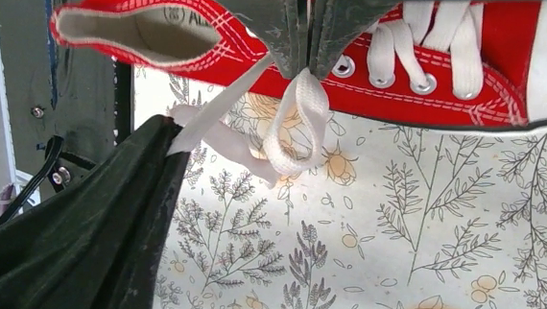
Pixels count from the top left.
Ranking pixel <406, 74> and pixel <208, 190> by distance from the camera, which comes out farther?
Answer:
pixel <208, 190>
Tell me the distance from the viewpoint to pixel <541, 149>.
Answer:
7.2 inches
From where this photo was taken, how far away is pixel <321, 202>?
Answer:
9.9 inches
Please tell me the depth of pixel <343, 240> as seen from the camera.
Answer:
10.0 inches
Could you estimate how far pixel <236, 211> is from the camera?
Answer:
11.2 inches
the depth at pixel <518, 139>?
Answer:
7.3 inches
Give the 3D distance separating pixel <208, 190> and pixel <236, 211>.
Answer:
1.0 inches
